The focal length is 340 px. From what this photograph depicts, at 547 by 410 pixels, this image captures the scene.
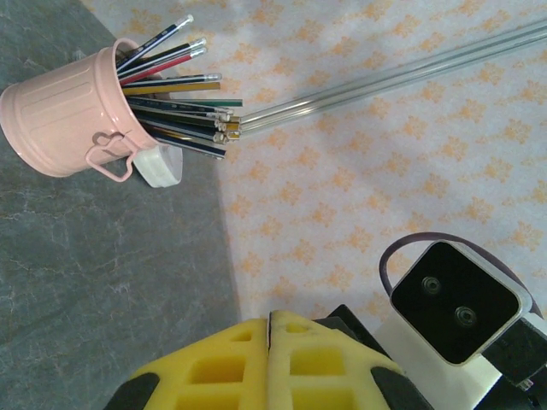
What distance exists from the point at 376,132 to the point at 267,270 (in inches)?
15.75

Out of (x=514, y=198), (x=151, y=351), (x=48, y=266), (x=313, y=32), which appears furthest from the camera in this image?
(x=514, y=198)

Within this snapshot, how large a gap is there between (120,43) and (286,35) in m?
0.413

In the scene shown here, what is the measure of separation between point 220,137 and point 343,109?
0.594 meters

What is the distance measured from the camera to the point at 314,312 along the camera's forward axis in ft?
2.336

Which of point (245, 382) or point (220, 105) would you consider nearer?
point (245, 382)

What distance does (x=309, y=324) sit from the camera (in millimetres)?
82

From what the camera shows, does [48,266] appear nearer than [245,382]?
No

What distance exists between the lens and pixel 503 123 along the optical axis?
707 millimetres

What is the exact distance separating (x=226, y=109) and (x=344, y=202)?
47.2 cm

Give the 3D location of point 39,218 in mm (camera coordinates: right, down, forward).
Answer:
(-200, 11, 291)

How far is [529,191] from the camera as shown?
2.188ft

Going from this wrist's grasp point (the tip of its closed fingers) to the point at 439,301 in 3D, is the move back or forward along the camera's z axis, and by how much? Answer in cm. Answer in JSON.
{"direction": "forward", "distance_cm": 5.6}

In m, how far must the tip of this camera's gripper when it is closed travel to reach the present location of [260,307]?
0.676

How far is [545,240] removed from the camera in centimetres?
64.0

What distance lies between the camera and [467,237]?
674mm

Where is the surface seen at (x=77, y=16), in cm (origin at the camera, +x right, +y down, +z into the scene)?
(-24.2, -23.9, 42.0)

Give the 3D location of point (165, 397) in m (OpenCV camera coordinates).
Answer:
(-0.017, 0.032, 0.056)

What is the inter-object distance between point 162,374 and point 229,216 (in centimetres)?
75.6

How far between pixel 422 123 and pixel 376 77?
14.8cm

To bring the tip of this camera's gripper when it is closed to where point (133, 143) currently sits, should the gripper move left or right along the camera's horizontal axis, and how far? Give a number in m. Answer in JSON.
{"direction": "left", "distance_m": 0.116}

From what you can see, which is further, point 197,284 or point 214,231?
point 214,231

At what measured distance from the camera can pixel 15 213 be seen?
26.9cm

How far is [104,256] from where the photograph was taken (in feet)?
1.170

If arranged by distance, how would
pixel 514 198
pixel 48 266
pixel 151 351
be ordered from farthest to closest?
1. pixel 514 198
2. pixel 151 351
3. pixel 48 266

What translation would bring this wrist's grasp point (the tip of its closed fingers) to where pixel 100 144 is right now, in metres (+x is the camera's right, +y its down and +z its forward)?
(-0.143, -0.086, 0.186)

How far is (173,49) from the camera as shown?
0.323 metres
